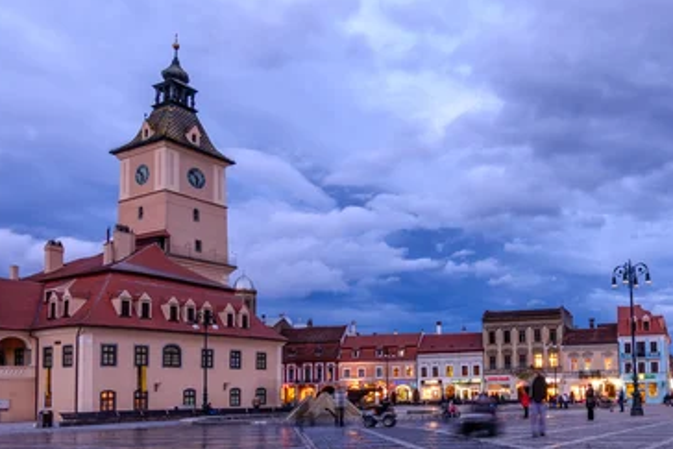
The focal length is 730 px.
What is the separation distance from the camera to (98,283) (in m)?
55.2

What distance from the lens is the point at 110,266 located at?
5651cm

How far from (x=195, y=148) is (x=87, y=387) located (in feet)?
107

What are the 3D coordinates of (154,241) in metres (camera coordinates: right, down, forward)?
(-17.10, 1.70, 71.38)

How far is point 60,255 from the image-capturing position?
65.8 meters

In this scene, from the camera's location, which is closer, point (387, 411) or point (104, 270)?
point (387, 411)

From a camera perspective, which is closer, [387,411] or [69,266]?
[387,411]

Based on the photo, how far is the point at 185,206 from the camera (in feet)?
246

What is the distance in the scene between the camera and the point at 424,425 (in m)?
34.7

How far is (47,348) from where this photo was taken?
53.6m

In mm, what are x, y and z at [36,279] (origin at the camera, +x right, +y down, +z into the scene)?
(-24895, 4767, 63567)

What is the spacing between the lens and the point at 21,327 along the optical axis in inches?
2146

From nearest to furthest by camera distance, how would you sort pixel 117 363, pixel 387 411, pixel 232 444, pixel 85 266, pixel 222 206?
1. pixel 232 444
2. pixel 387 411
3. pixel 117 363
4. pixel 85 266
5. pixel 222 206

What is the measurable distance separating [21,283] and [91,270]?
19.0ft

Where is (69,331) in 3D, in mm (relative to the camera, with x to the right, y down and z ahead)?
(-17994, 7363, 51147)

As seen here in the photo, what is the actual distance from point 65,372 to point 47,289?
10.3 m

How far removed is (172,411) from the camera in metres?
52.1

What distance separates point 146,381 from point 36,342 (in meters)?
8.42

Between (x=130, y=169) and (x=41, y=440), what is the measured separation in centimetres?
5015

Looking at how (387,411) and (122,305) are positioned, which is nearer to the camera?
(387,411)

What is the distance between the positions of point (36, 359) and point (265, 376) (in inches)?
739

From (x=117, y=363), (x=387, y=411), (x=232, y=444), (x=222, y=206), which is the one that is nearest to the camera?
(x=232, y=444)

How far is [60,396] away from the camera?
51575 millimetres
